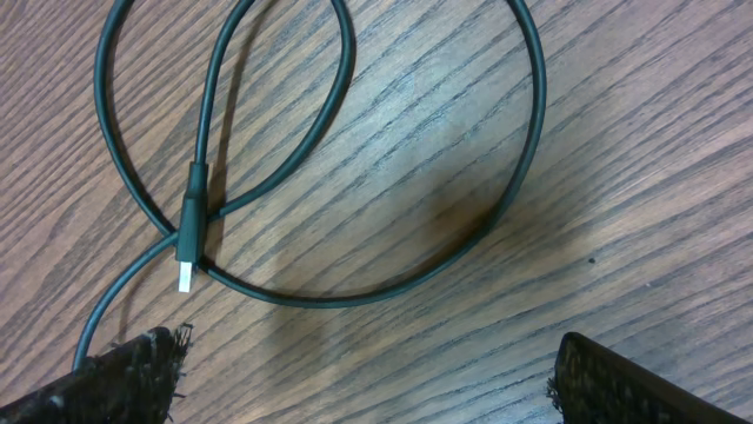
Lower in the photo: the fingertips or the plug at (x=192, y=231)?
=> the fingertips
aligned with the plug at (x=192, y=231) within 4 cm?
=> no
